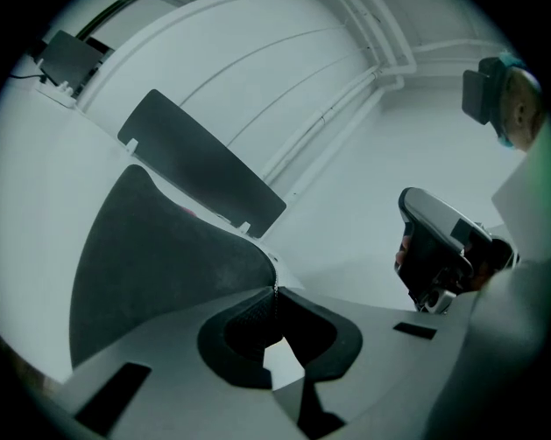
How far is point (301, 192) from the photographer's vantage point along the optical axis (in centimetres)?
77.4

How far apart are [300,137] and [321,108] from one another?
0.252 m

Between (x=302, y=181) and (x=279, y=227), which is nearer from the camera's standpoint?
(x=302, y=181)

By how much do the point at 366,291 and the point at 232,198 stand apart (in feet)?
2.325

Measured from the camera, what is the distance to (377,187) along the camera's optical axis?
675 millimetres

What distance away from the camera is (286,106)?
612 millimetres

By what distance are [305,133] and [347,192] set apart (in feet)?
1.444

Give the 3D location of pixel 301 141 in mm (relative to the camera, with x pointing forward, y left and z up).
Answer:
(660, -145, 435)

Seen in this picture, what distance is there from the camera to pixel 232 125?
55.1 cm

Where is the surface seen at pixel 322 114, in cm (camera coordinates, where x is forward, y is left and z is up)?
(63.3, -27.8, 62.4)

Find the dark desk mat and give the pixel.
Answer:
(160, 259)

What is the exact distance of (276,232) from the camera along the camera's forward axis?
0.851 m

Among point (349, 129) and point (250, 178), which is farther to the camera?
point (349, 129)

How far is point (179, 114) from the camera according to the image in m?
0.348

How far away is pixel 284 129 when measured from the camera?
66.5 cm

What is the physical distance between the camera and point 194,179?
472mm

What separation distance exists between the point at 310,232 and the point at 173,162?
29.98 inches

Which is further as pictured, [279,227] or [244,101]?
[279,227]
